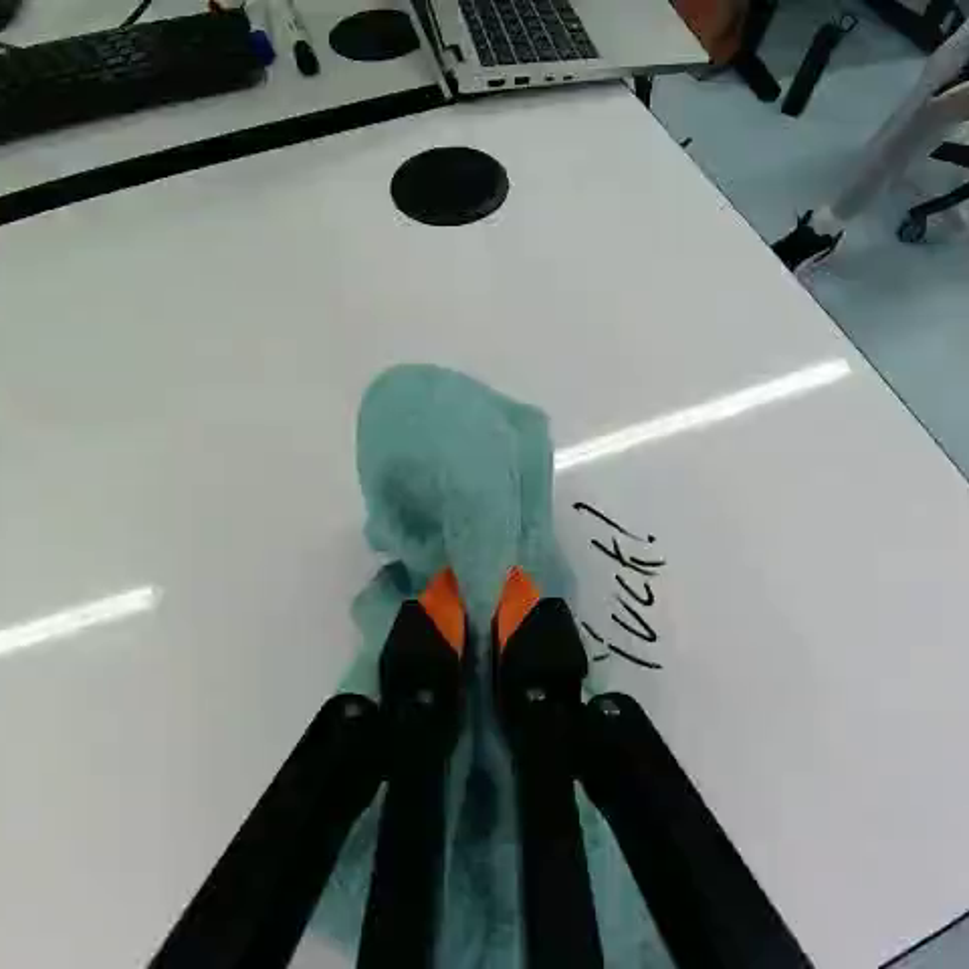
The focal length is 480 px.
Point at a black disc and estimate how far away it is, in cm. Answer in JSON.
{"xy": [449, 184], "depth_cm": 36.6}
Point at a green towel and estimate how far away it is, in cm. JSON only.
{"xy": [453, 453], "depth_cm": 15.1}
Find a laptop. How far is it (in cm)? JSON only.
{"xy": [531, 39], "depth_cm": 41.3}
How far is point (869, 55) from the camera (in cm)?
180.8
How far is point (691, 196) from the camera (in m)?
0.360
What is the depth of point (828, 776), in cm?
21.1
